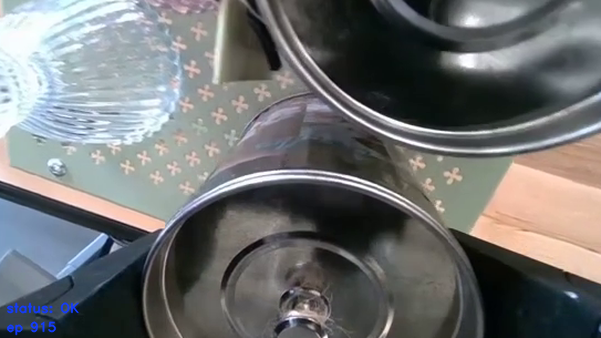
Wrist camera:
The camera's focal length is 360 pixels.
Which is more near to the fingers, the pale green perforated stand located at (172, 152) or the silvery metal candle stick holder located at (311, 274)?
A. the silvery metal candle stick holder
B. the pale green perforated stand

A

